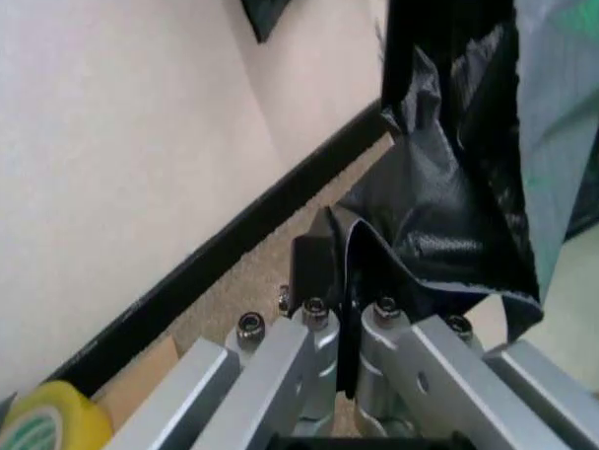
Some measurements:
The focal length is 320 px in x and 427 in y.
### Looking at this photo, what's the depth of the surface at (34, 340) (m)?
0.351

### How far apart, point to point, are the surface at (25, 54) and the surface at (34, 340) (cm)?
22.5

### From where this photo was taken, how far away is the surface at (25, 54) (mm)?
273

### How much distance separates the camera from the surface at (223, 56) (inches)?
14.1

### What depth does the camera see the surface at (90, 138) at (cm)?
31.7

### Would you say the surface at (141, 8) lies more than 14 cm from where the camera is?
Yes.

